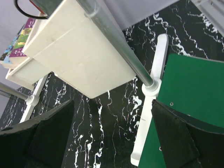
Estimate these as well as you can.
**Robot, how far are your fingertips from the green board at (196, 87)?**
0.191 meters

